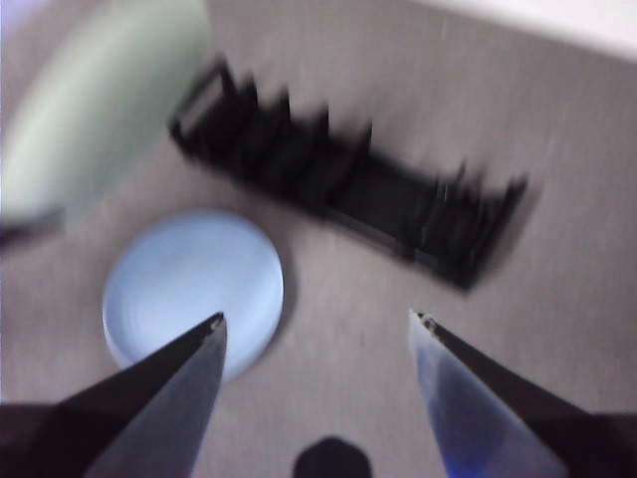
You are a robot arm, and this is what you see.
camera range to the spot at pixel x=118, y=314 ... 51 cm
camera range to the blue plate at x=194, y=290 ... 52 cm
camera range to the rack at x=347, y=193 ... 55 cm
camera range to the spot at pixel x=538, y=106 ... 58 cm
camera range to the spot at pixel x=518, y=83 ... 59 cm
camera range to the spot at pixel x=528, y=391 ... 7 cm
